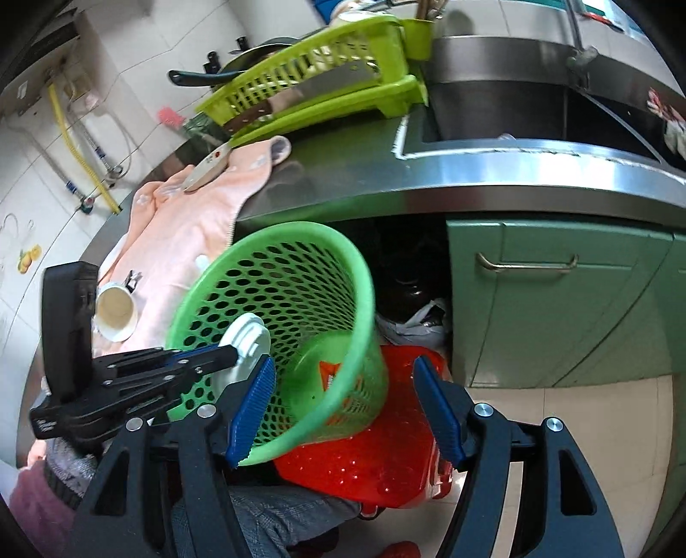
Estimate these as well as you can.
Find the distance between the pink towel at <189, 228> and the steel counter at <472, 180>. Report lengths in cm. Round it. -> 41 cm.
Find the distance between the green dish rack at <316, 69> and the sink at <515, 112>. Report lengths in cm. Round it. -> 47 cm.
Find the distance between the red bin at <386, 451> and point <560, 276>. Report lengths in cm. Round it. -> 35 cm.
